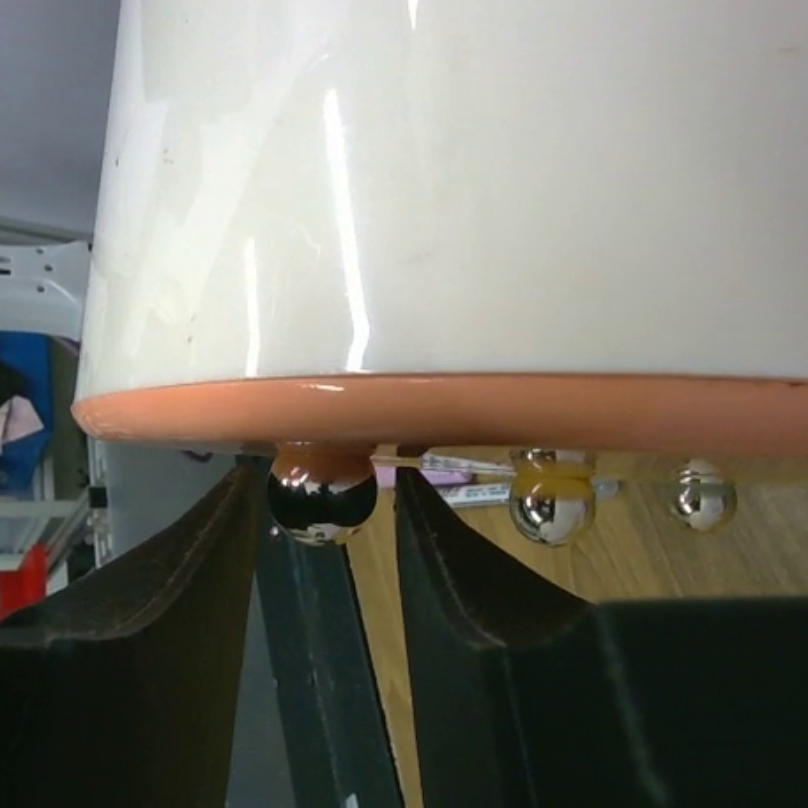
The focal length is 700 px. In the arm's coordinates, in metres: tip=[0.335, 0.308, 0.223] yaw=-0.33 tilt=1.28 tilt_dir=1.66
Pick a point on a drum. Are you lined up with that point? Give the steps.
Drum: at (570, 216)
Spot straight below the gripper: (324, 480)
Offset right in the image: about 0.083 m
Offset up in the image: about 0.022 m
Image right, in the arm's axes = (cos(yaw), sin(yaw)) = (cos(-0.33), sin(-0.33)) = (0.946, -0.324)
Image up, in the arm's axes = (-sin(yaw), cos(yaw)) = (0.324, 0.946)
Move = offset right * image right + offset up * image up = 0.083 * (0.946, -0.324) + 0.022 * (0.324, 0.946) = (0.086, -0.006) m
New position = tip + move = (0.335, 0.308) + (0.086, -0.006) = (0.421, 0.302) m
Length of the move = sqrt(0.086^2 + (-0.006)^2) = 0.086 m
Lined up (within 0.02 m)? 0.086 >= 0.02, so no
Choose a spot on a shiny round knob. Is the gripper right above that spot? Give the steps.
Shiny round knob: at (322, 492)
Spot straight below the gripper: (324, 480)
Offset right in the image: about 0.009 m
Offset up in the image: about -0.003 m
Image right, in the arm's axes = (cos(yaw), sin(yaw)) = (cos(-0.33), sin(-0.33)) = (0.946, -0.324)
Image up, in the arm's axes = (-sin(yaw), cos(yaw)) = (0.324, 0.946)
Move = offset right * image right + offset up * image up = 0.009 * (0.946, -0.324) + (-0.003) * (0.324, 0.946) = (0.008, -0.006) m
New position = tip + move = (0.335, 0.308) + (0.008, -0.006) = (0.343, 0.302) m
Length of the move = sqrt(0.008^2 + (-0.006)^2) = 0.010 m
Lined up (within 0.02 m)? 0.010 < 0.02, so yes
